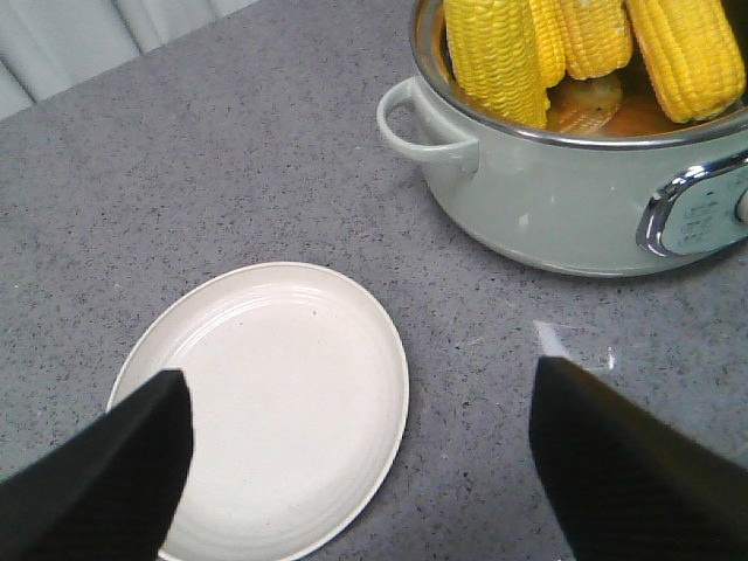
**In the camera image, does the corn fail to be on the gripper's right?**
No.

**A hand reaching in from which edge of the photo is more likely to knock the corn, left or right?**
Right.

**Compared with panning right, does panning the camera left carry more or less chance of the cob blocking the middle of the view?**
Less.

